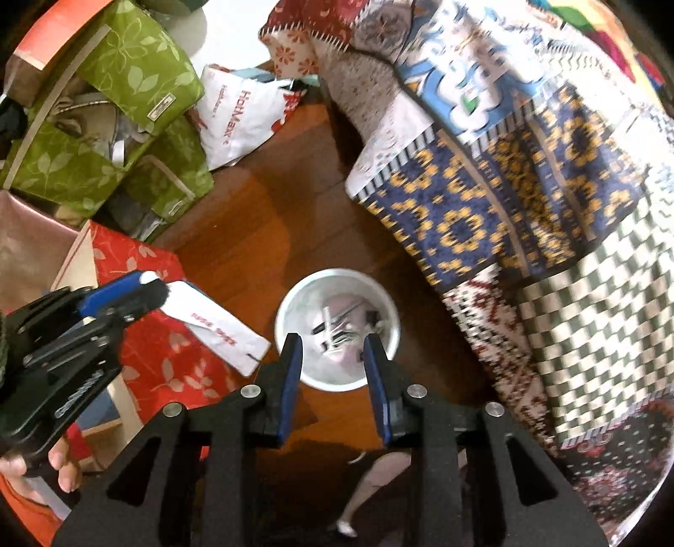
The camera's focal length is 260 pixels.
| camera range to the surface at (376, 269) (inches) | 22.7 |
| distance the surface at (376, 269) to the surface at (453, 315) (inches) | 13.3 |
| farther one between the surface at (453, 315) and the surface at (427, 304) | surface at (427, 304) |
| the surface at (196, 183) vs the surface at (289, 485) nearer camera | surface at (289, 485) |
